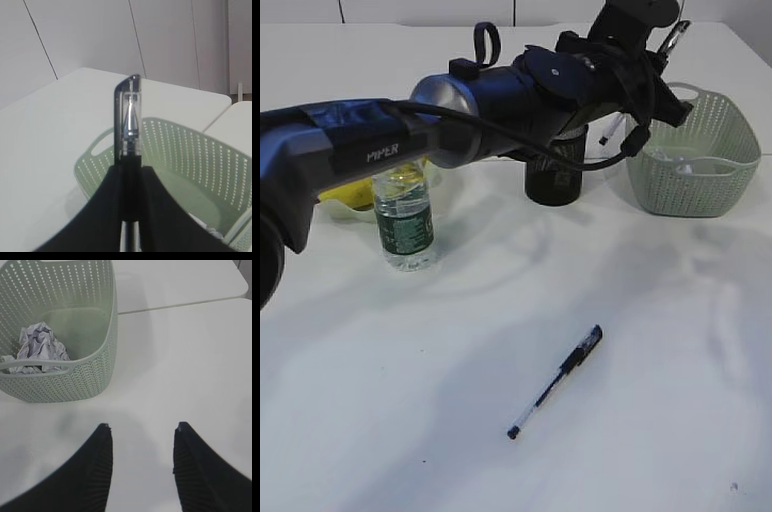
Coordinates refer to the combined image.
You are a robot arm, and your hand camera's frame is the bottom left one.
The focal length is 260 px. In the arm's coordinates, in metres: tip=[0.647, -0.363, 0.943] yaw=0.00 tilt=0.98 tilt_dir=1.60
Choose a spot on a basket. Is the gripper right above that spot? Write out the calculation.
Basket: pixel (80, 380)
Going straight down, the gripper lands at: (146, 486)
Gap right in the picture ≈ -0.067 m
Gap up in the picture ≈ 0.098 m
Picture right, in the arm's axes = (cos(yaw), sin(yaw)) = (cos(0.00), sin(0.00)) = (1.000, 0.000)
Picture up, in the arm's axes = (-sin(yaw), cos(yaw)) = (0.000, 1.000)
Move = gap right * picture right + gap up * picture up = -0.067 * (1.000, 0.000) + 0.098 * (0.000, 1.000) = (-0.067, 0.098) m
Target = tip + move = (0.647, -0.363) + (-0.067, 0.098) = (0.580, -0.265) m
Length of the move = sqrt((-0.067)^2 + 0.098^2) = 0.119 m
Lined up (within 0.02 m)? 0.119 >= 0.02, so no
